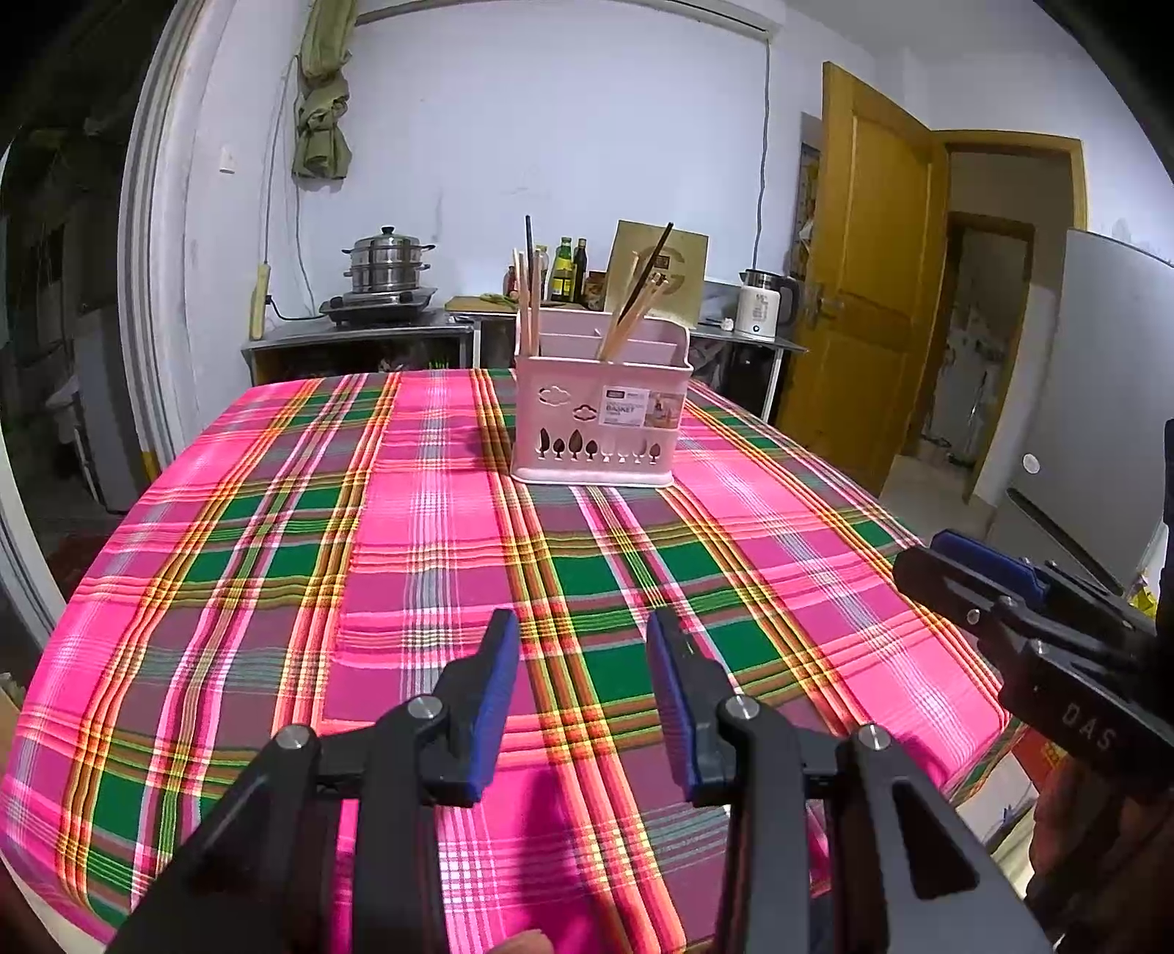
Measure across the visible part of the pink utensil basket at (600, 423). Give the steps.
Actual span ≈ 13.7 cm
Edges: (516, 394), (683, 403)
Span in the image = √((683 - 516)² + (403 - 394)²) = 167 px
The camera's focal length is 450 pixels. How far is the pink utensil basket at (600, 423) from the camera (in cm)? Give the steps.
Depth = focal length · actual span / span in the image = 450 · 13.7 / 167 = 36.9 cm
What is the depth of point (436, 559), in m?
0.283
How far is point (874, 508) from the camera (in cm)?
40.3
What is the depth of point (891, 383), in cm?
161.0
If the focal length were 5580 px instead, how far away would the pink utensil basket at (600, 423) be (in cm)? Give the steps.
Depth = focal length · actual span / span in the image = 5580 · 13.7 / 167 = 457.8 cm
